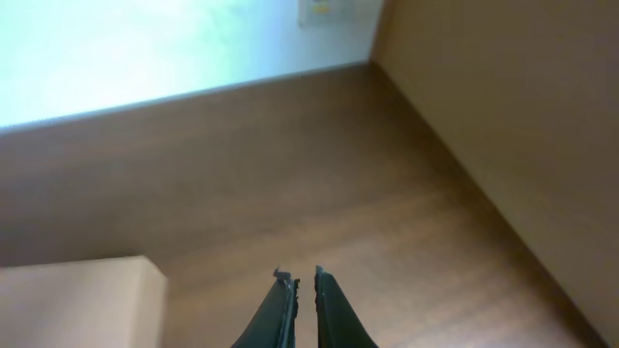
Operator: What's the length of the vector from the spot at pixel [438, 220] to the spot at pixel [478, 147] in mm? Leave out the unit.
Robot: 175
Operator: Please report the distance between the lens and the spot at pixel [438, 220]. (Unit: mm) Leave out the unit.
Robot: 599
Operator: Which is the more faraway one, the spot at pixel [282, 223] or the spot at pixel [447, 118]?
Robot: spot at pixel [447, 118]
